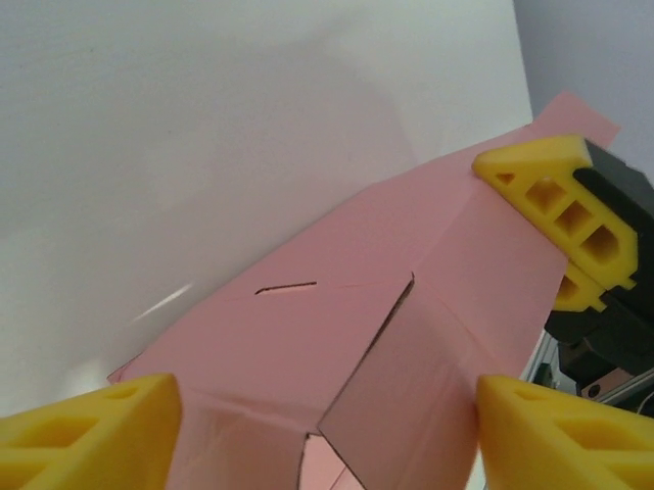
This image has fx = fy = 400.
**Determine whether the surface at [414, 54] or the surface at [75, 363] is closer to the camera.**
Looks like the surface at [75, 363].

**Checking: how far is the surface at [402, 409] from my camera right now (cm)?**
About 8.6 centimeters from the camera.

**distance from camera to the surface at [156, 472] (cm)?**
The camera is 8.2 centimeters from the surface at [156, 472].

**depth from camera for the surface at [352, 137]
I need it in cm.**
Somewhere near 26.8 centimeters.

**Please determine whether the surface at [441, 35] is closer to the camera than the surface at [18, 409]. Yes or no?**
no

**I'm wondering how far the surface at [441, 35] is from the surface at [352, 137]. I need it in cm.**
They're about 18.3 centimeters apart.

